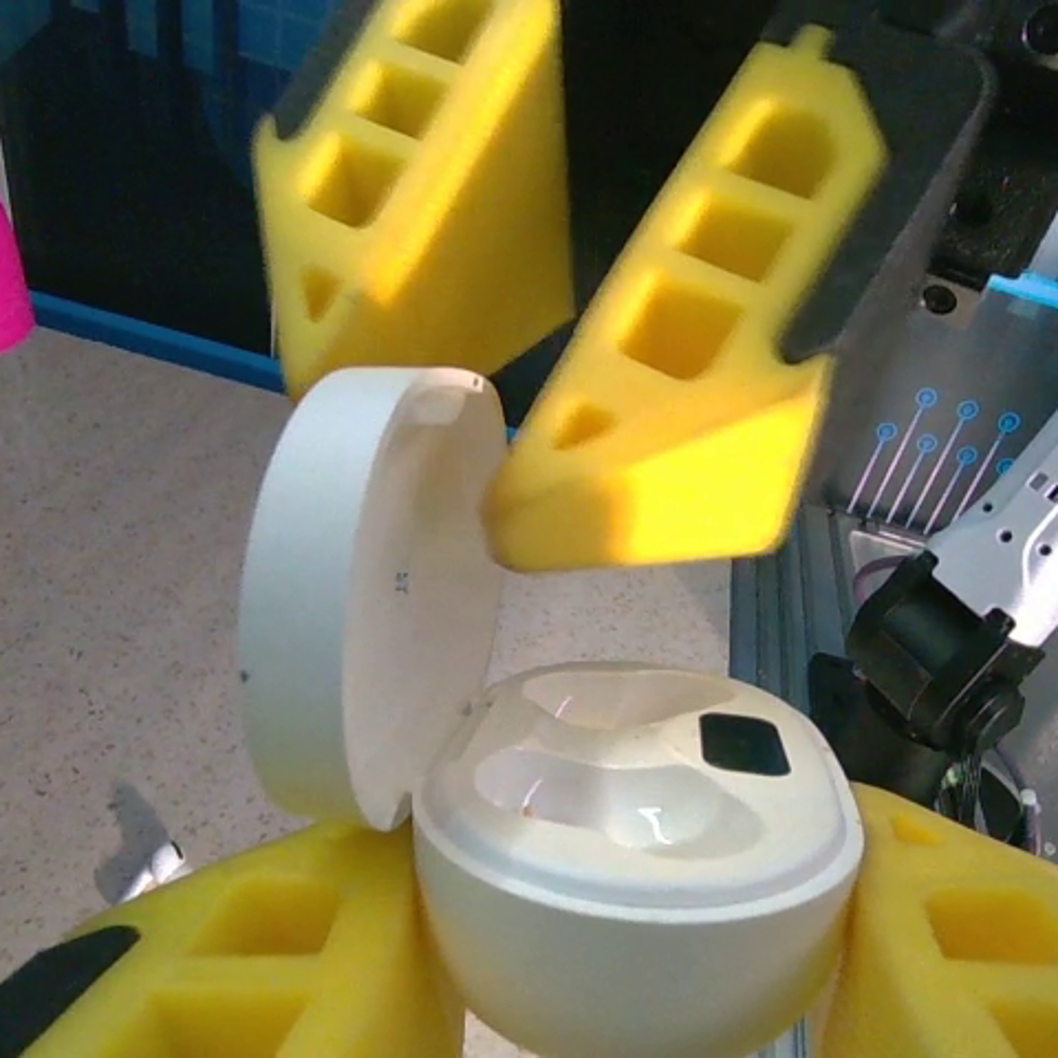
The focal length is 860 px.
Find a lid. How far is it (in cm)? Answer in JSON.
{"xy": [371, 578], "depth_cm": 6.1}
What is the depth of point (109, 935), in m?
0.06
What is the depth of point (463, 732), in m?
0.08
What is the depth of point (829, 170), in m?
0.09
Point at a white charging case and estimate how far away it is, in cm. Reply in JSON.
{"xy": [640, 838], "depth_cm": 6.5}
